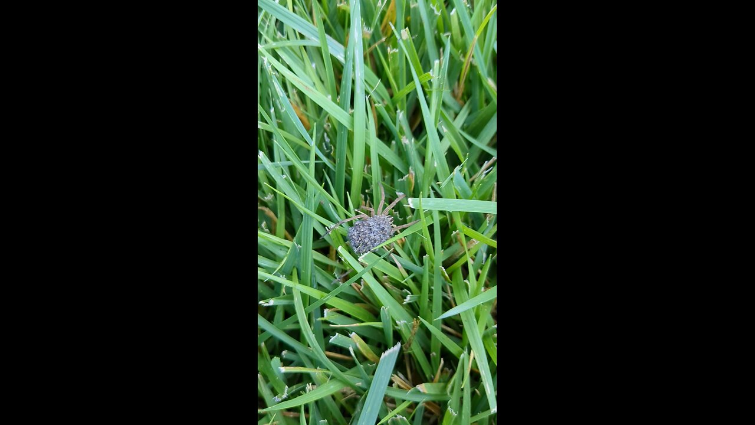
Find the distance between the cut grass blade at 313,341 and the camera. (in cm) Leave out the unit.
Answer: 25
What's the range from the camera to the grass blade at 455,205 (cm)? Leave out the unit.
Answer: 25
